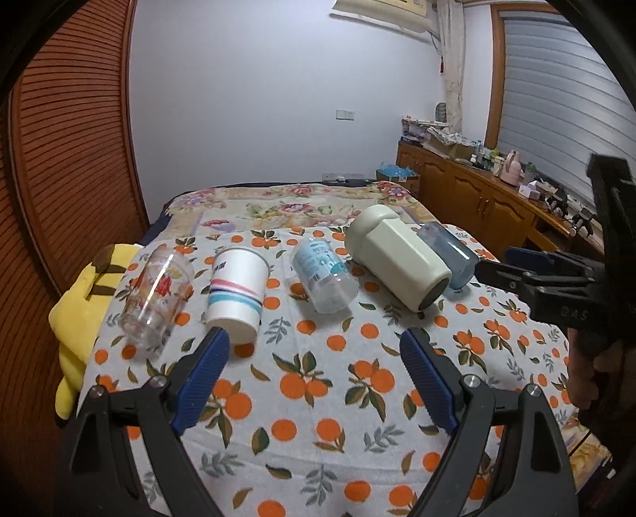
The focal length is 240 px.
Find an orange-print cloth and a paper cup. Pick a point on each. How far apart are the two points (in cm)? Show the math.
Orange-print cloth: at (317, 420), depth ≈ 17.6 cm
Paper cup: at (239, 275), depth ≈ 23.3 cm
Offset in the image plane ≈ 14.4 cm
Depth offset = 23.3 − 17.6 = 5.7 cm
Total distance = √(offset in the image plane² + depth offset²) = √(14.4² + 5.7²) = 15.5 cm
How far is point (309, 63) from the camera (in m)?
1.513
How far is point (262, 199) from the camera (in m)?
1.212
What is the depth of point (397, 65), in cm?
161.9
